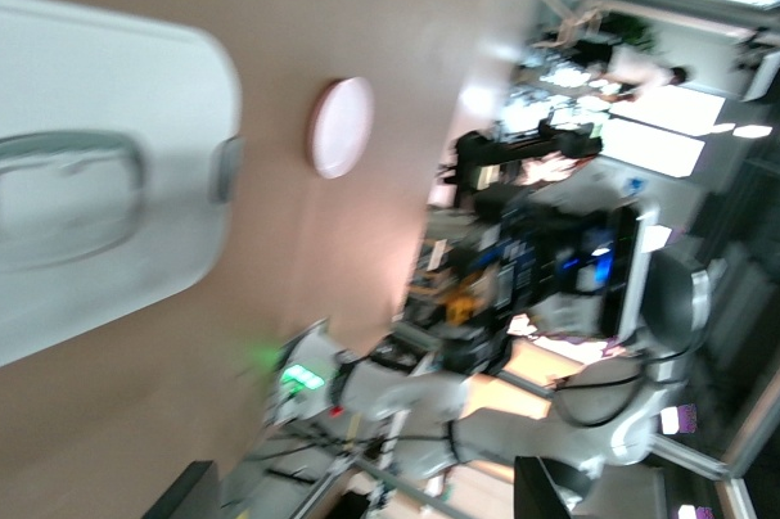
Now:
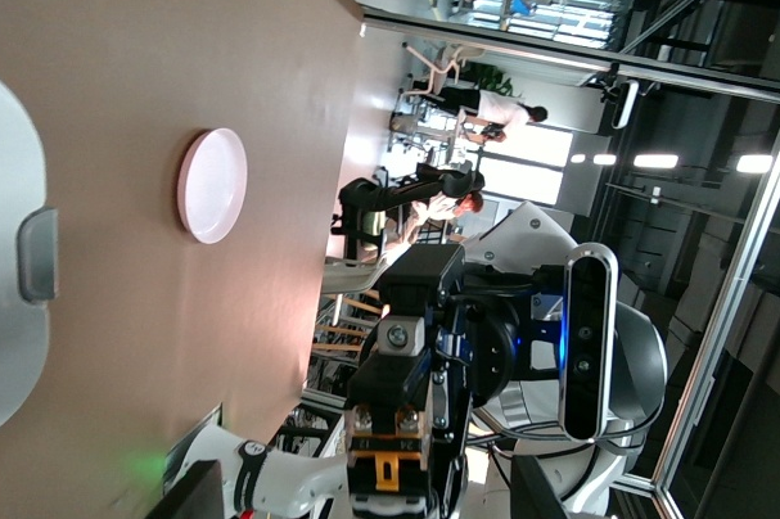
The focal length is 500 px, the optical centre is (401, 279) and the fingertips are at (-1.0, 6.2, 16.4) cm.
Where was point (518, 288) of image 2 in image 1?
[570, 224]
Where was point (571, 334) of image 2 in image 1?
[611, 264]
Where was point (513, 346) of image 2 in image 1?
[562, 267]
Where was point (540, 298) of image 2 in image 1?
[591, 237]
